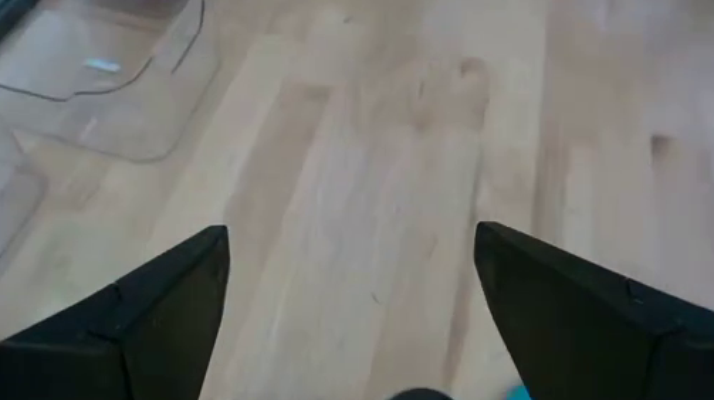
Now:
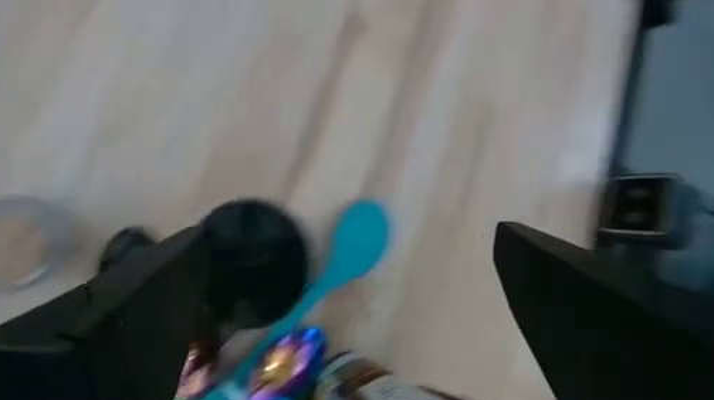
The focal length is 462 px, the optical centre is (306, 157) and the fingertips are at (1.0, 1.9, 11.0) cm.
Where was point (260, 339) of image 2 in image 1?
out of view
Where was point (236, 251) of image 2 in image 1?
out of view
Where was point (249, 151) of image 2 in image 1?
[407, 342]
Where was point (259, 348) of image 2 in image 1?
out of view
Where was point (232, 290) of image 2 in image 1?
out of view
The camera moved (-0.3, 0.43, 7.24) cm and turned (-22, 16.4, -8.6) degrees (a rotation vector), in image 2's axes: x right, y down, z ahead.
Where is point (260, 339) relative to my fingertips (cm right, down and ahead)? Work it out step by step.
In image 1: out of view, so can't triangulate
Estimated depth: about 25.5 cm
Right of the camera = (x - centre x) * depth / focal length = (260 - 306) * 25.5 / 462 = -2.5 cm
Down from the camera = (y - centre y) * depth / focal length = (339 - 157) * 25.5 / 462 = 10.0 cm
Offset = (right, down, depth) - fingertips = (-2.5, 10.0, 25.5) - (1.0, 1.9, 11.0) = (-3.5, 8.1, 14.5) cm
Would closing now pinch that exact spot? no
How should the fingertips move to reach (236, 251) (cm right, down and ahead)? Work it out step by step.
In image 1: out of view, so can't triangulate
Estimated depth: about 16.1 cm
Right of the camera = (x - centre x) * depth / focal length = (236 - 306) * 16.1 / 462 = -2.4 cm
Down from the camera = (y - centre y) * depth / focal length = (251 - 157) * 16.1 / 462 = 3.3 cm
Offset = (right, down, depth) - fingertips = (-2.4, 3.3, 16.1) - (1.0, 1.9, 11.0) = (-3.4, 1.4, 5.1) cm
Would closing now pinch that exact spot? no
